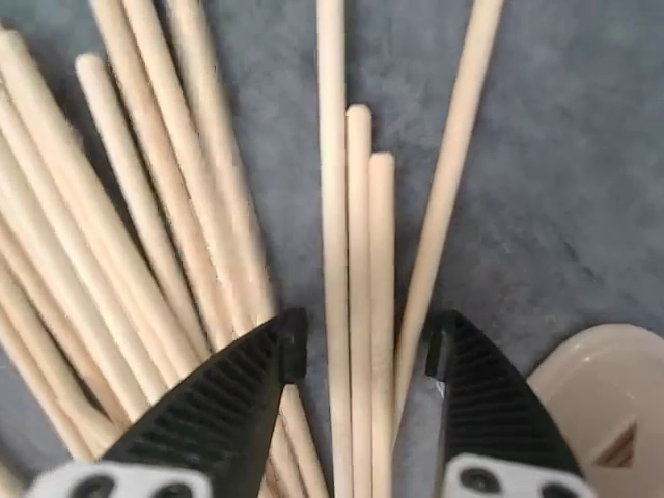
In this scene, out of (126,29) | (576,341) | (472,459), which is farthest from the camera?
(576,341)

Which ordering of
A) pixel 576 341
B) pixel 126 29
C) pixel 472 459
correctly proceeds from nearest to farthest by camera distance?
pixel 472 459, pixel 126 29, pixel 576 341

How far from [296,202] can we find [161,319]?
1.76 inches

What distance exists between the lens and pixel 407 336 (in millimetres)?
120

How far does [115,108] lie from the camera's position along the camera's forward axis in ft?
0.34

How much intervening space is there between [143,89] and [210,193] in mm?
26

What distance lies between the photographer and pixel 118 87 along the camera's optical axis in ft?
0.35

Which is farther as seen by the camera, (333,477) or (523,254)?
(333,477)

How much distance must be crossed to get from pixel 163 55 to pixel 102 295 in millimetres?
60

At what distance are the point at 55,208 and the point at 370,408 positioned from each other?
0.09 m

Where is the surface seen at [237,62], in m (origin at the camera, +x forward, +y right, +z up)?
(0.105, -0.023, 0.042)

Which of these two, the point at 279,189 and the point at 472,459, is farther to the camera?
the point at 279,189

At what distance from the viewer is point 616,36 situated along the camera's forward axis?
0.10 m

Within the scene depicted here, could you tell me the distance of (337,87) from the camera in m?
0.10

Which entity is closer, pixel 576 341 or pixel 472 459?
pixel 472 459

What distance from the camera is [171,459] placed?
8.1 centimetres

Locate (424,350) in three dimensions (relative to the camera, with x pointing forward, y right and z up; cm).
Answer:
(12.7, 2.3, -2.7)

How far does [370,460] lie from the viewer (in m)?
0.13

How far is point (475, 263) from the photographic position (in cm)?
11.8

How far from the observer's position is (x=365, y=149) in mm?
105

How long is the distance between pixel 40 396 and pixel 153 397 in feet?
0.10

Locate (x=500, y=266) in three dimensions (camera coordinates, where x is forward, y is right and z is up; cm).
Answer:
(11.7, 4.0, -0.4)
